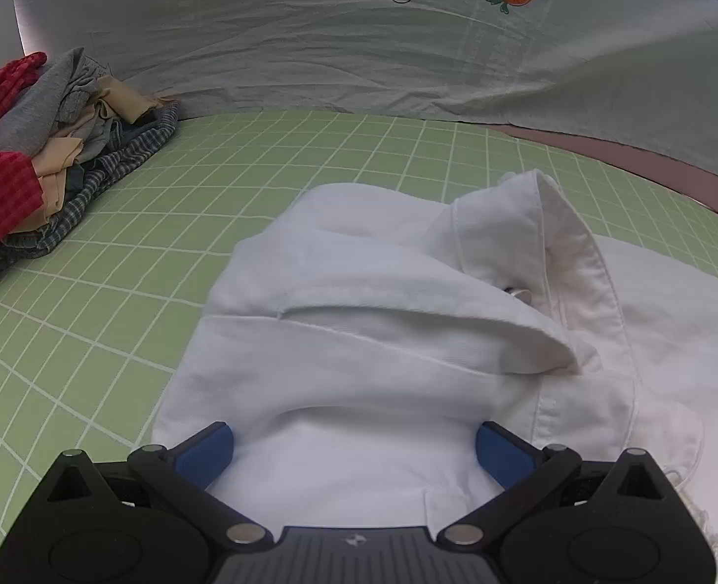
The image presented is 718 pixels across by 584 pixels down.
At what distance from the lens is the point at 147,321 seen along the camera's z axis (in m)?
0.203

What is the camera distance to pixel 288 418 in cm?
13.0

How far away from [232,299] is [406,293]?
0.073 meters

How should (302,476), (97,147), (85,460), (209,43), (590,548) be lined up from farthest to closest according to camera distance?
(209,43) > (97,147) > (302,476) > (85,460) > (590,548)

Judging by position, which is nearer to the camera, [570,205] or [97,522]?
[97,522]

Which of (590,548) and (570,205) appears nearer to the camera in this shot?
(590,548)

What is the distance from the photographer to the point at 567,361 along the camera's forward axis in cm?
12.2

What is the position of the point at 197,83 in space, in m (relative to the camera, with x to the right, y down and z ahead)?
(-0.268, -0.362, 0.503)

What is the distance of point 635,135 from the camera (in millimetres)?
360

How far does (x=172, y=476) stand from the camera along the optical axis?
7.1cm

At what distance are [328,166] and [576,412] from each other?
0.297 metres

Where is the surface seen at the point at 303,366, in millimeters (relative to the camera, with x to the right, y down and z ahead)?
(-20, 27, 128)

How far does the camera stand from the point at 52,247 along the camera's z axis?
0.921ft

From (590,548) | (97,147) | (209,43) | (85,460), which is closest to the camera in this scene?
(590,548)

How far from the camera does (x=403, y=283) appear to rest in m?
0.128

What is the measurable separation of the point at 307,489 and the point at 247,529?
0.185 feet

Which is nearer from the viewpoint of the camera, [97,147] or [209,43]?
[97,147]

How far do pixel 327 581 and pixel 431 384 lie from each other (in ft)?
0.282

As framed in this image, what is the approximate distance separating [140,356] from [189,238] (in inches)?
4.45

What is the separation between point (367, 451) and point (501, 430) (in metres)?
0.049

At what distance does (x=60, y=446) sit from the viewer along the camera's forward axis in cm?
13.9

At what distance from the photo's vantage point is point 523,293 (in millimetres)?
150

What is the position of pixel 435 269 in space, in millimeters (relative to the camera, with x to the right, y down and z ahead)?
(28, -9, 133)
